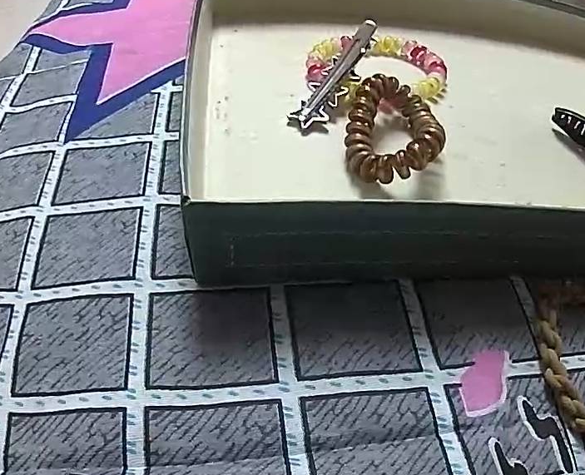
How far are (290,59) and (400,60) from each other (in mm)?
57

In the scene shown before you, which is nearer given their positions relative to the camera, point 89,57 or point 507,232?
point 507,232

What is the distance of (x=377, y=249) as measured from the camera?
0.15 meters

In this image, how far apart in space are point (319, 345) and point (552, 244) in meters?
0.09

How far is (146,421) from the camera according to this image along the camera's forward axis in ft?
0.42

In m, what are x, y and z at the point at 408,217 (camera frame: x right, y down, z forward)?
(0.032, -0.006, 0.141)

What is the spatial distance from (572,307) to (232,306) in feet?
0.39

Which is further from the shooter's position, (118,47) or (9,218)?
(118,47)

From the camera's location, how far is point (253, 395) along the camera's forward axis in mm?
135

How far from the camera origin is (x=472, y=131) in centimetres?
22.1

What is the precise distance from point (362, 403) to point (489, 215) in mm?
66

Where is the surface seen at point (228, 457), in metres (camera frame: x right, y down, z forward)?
(-0.017, 0.057, 0.124)

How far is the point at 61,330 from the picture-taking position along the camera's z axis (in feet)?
0.47

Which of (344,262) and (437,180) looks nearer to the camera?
(344,262)

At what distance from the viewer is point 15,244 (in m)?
0.17

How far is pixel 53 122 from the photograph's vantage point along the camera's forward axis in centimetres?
21.6

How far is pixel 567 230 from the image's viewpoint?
0.15 meters
